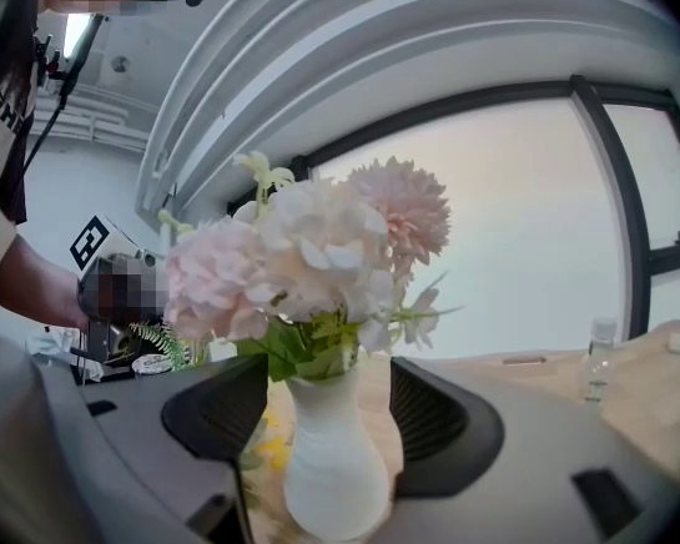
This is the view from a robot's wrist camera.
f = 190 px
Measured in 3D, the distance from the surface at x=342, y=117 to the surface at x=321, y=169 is 38.3 cm.
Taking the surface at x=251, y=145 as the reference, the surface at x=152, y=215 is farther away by 67.9 cm.
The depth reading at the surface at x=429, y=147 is 79.0 cm.
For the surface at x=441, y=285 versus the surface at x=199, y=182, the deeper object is the surface at x=199, y=182.
